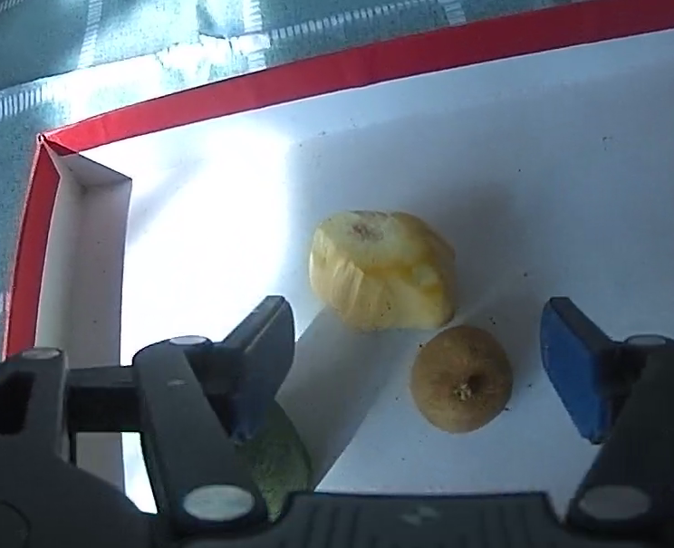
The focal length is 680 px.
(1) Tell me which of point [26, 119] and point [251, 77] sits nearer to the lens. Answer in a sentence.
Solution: I'd say point [251, 77].
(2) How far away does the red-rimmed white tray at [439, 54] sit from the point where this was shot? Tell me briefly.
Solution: Looks like 0.236 metres.
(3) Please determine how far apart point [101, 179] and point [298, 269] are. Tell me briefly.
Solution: Around 0.097 metres, point to point.
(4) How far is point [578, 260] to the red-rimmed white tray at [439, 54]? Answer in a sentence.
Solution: It's about 0.090 metres.
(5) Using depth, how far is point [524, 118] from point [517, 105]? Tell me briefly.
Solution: Close to 0.007 metres.
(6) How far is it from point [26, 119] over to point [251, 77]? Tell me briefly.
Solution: roughly 0.131 metres
